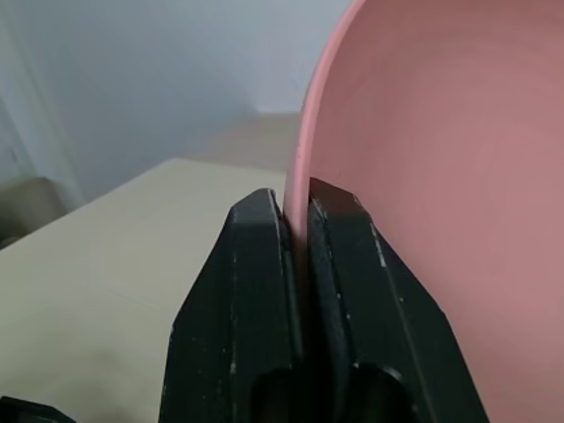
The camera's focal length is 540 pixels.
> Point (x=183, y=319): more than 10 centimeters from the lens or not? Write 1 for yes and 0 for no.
0
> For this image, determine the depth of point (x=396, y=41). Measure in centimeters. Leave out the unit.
12.8
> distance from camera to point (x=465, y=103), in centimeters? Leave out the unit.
14.9
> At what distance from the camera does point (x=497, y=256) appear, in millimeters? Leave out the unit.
145
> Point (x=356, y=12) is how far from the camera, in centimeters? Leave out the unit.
10.2
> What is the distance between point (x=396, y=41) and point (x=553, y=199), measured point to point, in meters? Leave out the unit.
0.073
